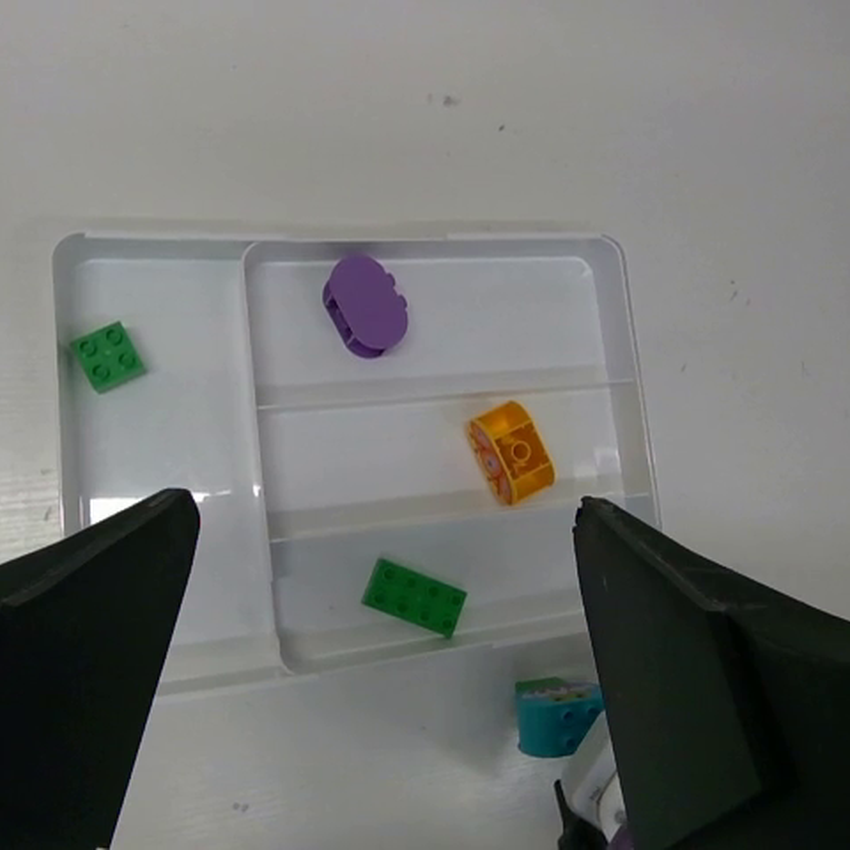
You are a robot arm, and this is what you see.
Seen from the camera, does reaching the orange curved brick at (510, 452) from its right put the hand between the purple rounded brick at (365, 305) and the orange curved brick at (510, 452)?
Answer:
no
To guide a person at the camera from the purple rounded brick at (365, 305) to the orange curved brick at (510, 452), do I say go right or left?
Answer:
right
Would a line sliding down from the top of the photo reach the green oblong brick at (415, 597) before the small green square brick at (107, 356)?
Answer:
no
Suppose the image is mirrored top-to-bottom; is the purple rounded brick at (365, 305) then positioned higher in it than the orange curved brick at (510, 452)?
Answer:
no
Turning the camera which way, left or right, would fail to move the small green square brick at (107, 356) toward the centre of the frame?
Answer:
right
